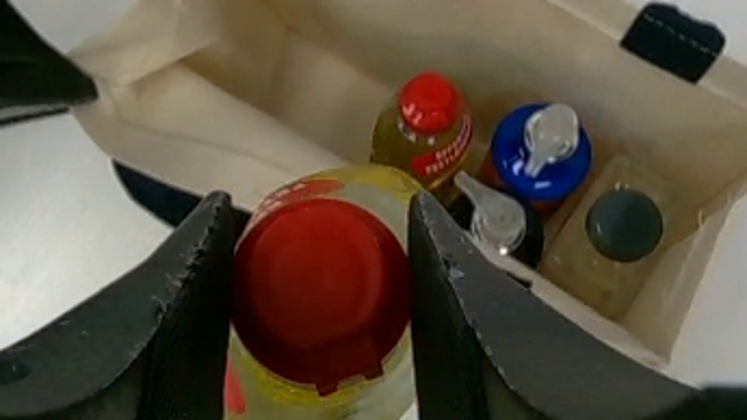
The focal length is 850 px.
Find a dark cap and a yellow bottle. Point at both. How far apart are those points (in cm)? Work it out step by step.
Dark cap: pixel (624, 221), depth ≈ 41.6 cm
Yellow bottle: pixel (302, 416), depth ≈ 15.3 cm
Gap in the image plane ≈ 14.6 cm
Depth gap = 41.6 − 15.3 = 26.3 cm
Straight-line distance = √(gap in the image plane² + depth gap²) = √(14.6² + 26.3²) = 30.1 cm
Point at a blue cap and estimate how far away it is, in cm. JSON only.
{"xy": [538, 148], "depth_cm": 43.9}
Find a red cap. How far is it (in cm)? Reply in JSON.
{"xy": [427, 109], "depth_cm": 41.9}
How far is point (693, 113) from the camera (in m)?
0.400
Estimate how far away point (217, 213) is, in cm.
13.0
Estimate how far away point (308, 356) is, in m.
0.127
